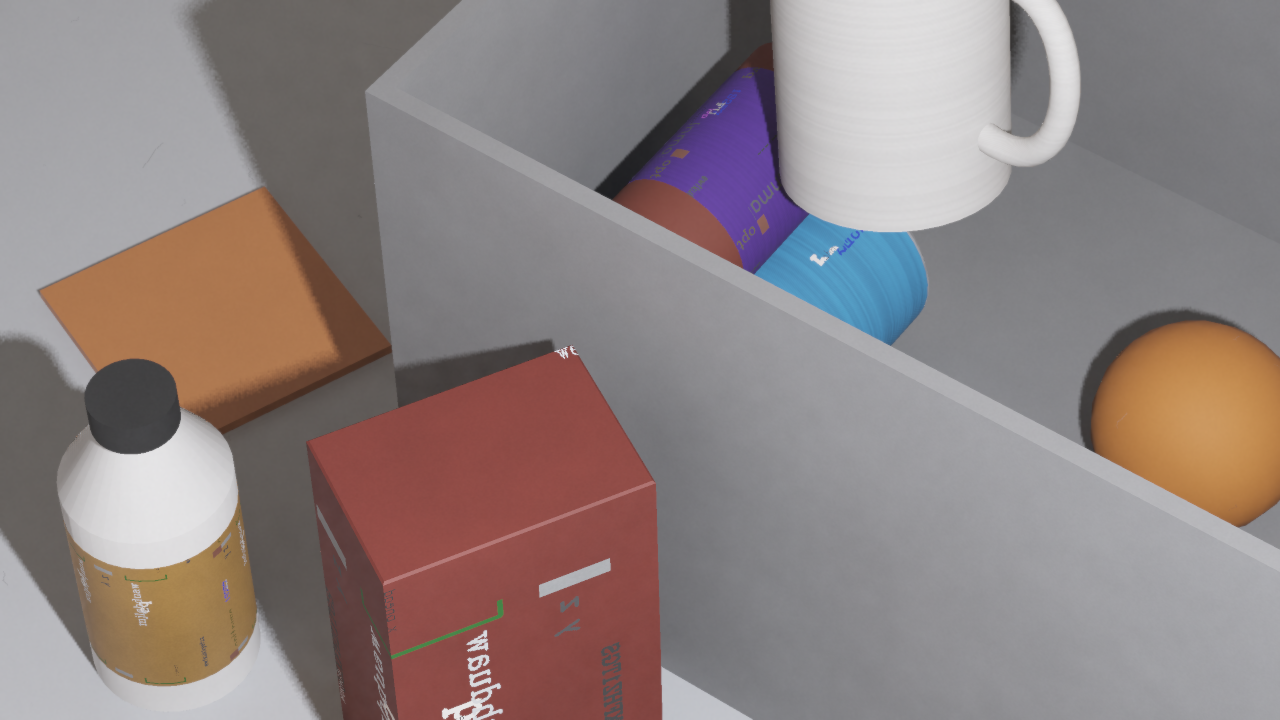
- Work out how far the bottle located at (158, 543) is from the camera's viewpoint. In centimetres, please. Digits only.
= 129
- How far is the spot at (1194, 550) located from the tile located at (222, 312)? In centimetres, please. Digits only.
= 47
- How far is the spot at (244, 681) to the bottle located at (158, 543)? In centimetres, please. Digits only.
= 10
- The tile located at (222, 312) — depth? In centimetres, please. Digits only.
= 147
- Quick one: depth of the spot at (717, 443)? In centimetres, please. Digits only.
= 125
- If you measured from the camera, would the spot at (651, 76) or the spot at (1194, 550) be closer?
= spot at (1194, 550)
